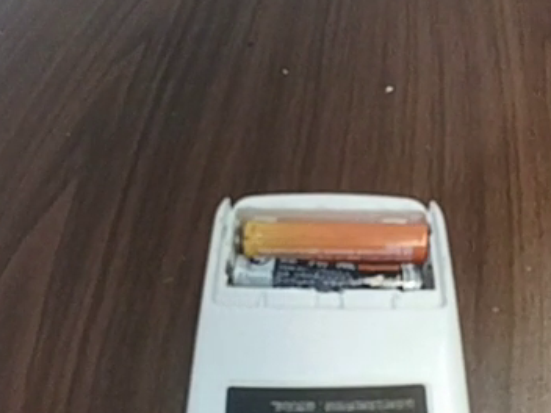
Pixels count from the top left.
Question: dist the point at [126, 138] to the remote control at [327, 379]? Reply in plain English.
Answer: About 13.9 cm apart.

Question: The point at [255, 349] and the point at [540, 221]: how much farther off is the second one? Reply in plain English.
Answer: I'd say 3.7 cm.

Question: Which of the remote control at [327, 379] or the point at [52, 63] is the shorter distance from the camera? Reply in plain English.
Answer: Looks like the remote control at [327, 379].

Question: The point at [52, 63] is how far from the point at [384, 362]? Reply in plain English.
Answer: Estimated: 23.5 cm.

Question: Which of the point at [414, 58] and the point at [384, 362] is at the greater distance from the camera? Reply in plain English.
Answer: The point at [414, 58], by depth.

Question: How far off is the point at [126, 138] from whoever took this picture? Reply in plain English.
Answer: The depth is 20.0 cm.

